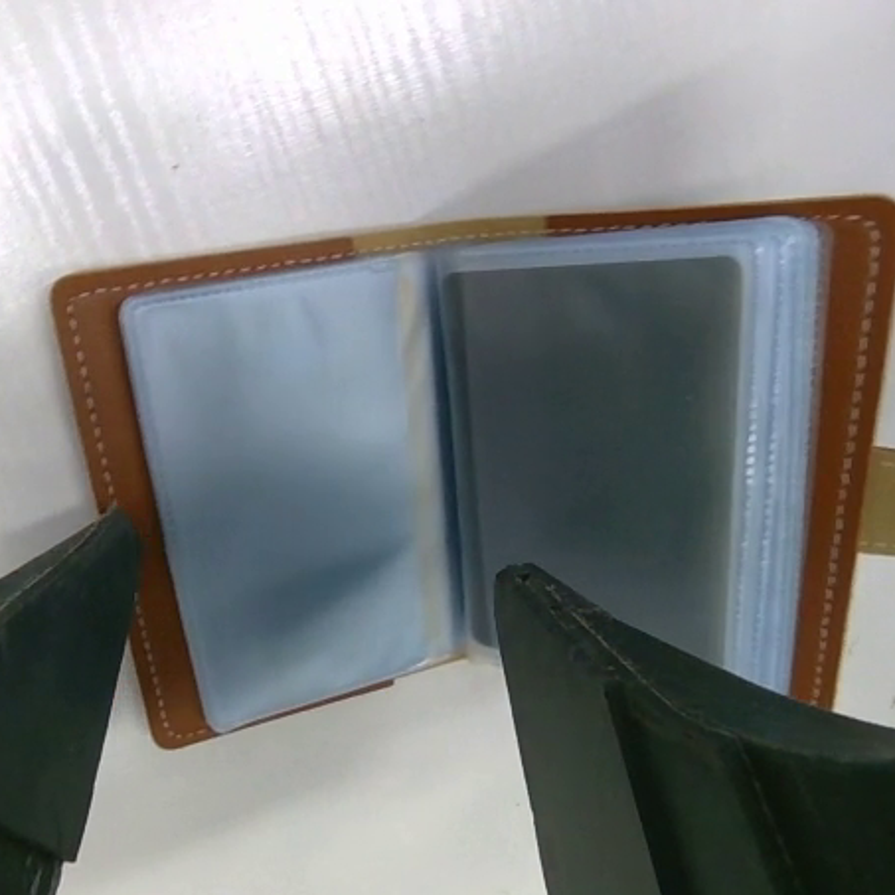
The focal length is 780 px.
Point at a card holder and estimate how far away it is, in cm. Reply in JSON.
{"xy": [319, 449], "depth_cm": 16.0}
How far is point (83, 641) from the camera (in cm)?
12.5
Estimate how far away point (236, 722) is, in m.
0.171
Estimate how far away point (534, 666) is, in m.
0.120
